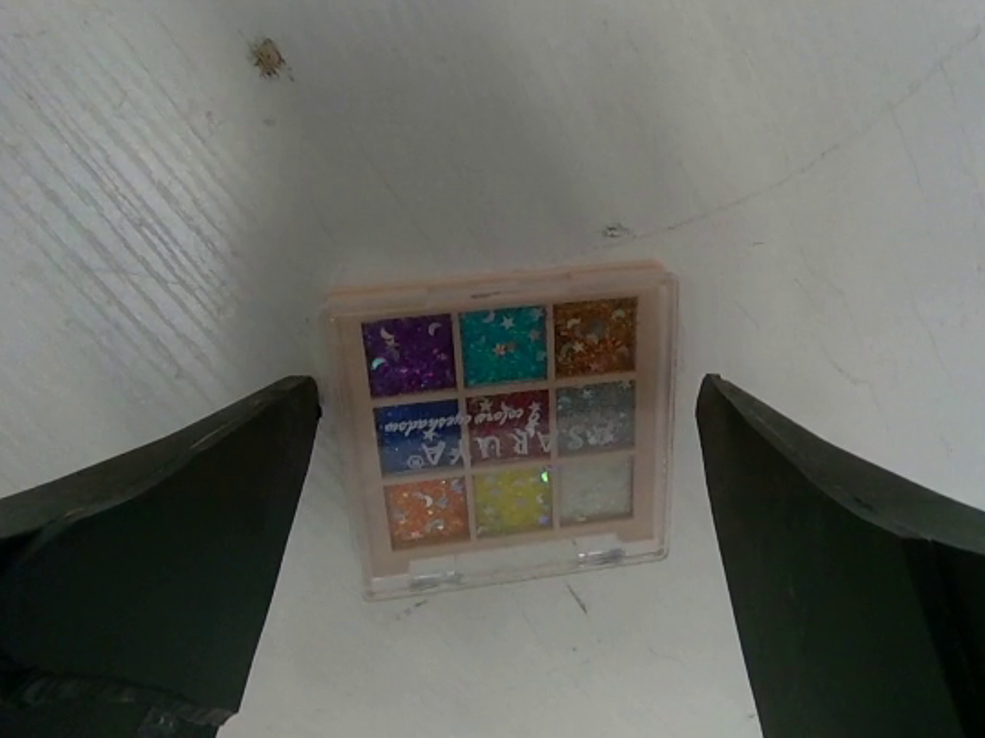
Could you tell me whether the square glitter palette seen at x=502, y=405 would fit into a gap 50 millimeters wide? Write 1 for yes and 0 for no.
0
